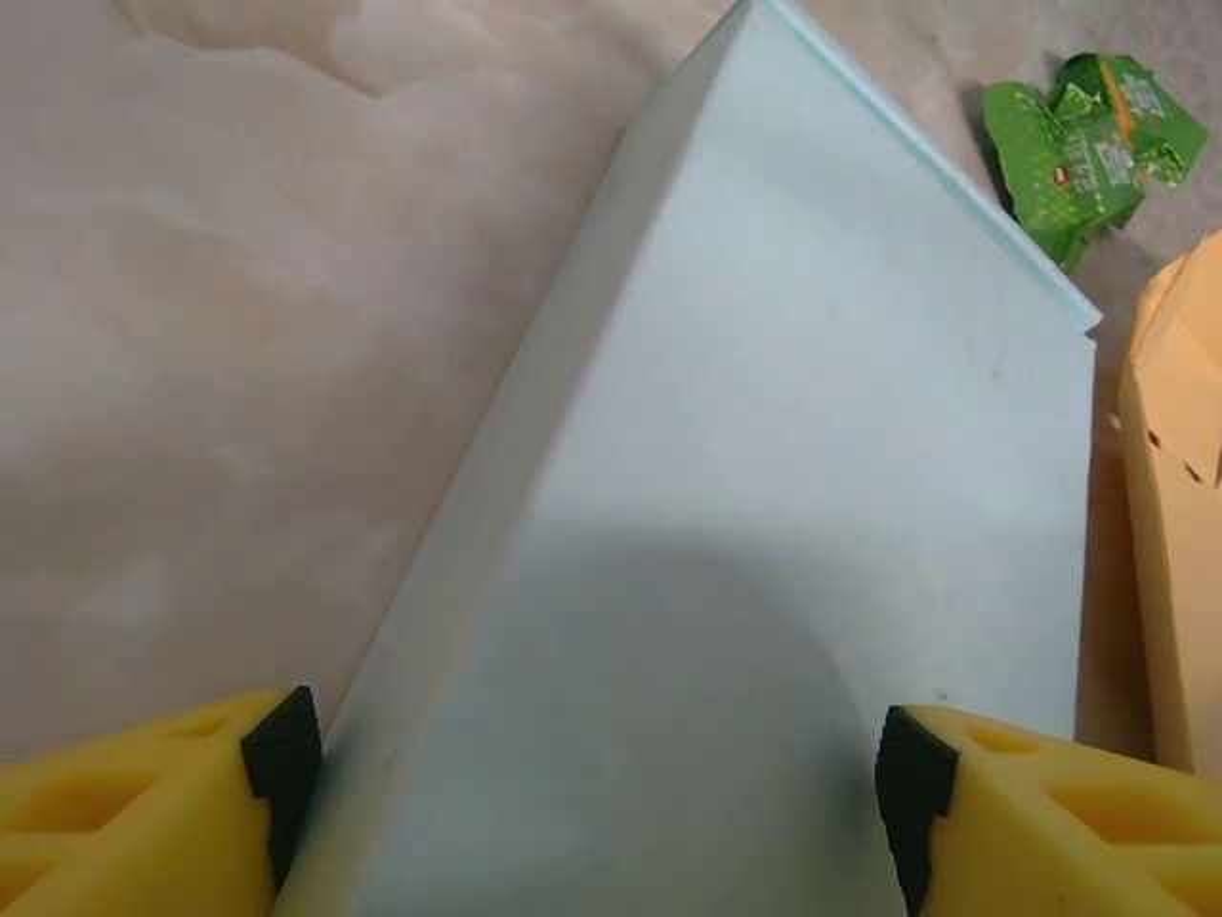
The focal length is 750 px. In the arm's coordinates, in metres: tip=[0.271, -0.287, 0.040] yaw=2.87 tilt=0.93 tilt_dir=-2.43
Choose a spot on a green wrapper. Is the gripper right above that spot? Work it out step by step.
Green wrapper: pixel (1087, 144)
Going straight down, the gripper lands at: (604, 739)
Gap right in the image ~ 0.196 m
Gap up in the image ~ 0.180 m
Image right, in the arm's axes = (cos(yaw), sin(yaw)) = (cos(2.87), sin(2.87)) = (-0.963, 0.268)
Image up, in the arm's axes = (-sin(yaw), cos(yaw)) = (-0.268, -0.963)
Move = gap right * image right + gap up * image up = 0.196 * (-0.963, 0.268) + 0.180 * (-0.268, -0.963) = (-0.237, -0.121) m
Target = tip + move = (0.271, -0.287) + (-0.237, -0.121) = (0.034, -0.408) m
Distance to move = sqrt((-0.237)**2 + (-0.121)**2) = 0.266 m
Lined up (within 0.02 m)? 0.266 >= 0.02, so no
